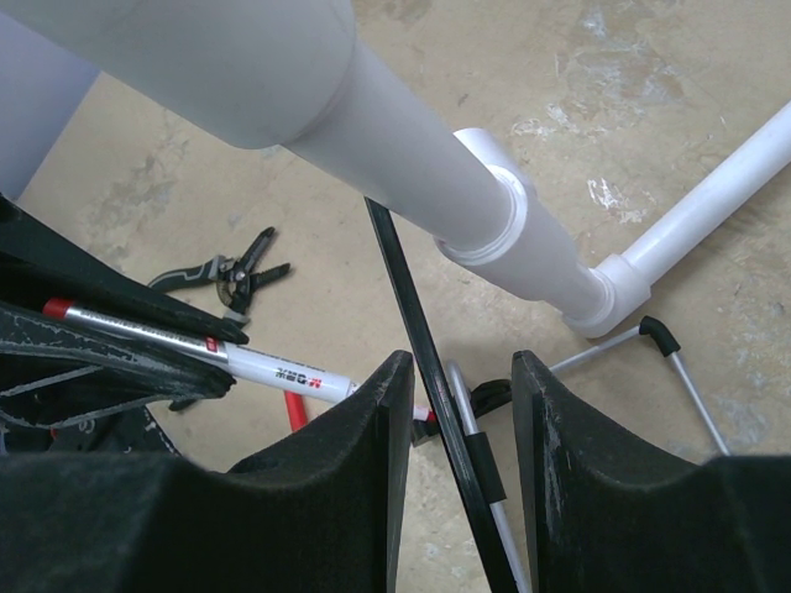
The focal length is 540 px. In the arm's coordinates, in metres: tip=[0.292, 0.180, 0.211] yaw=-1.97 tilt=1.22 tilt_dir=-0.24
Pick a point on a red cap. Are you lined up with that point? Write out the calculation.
Red cap: at (56, 308)
Spot straight below the gripper: (461, 399)
Error right in the picture: about -0.117 m
Error up in the picture: about 0.028 m
Picture right, in the arm's axes = (cos(yaw), sin(yaw)) = (cos(-1.97), sin(-1.97)) = (-0.389, -0.921)
Picture up, in the arm's axes = (-sin(yaw), cos(yaw)) = (0.921, -0.389)
Move = error right * picture right + error up * picture up = -0.117 * (-0.389, -0.921) + 0.028 * (0.921, -0.389) = (0.071, 0.097) m
Target = tip + move = (0.292, 0.180) + (0.071, 0.097) = (0.363, 0.277) m
Length of the move = sqrt(0.071^2 + 0.097^2) = 0.120 m
Lined up (within 0.02 m)? 0.120 >= 0.02, so no
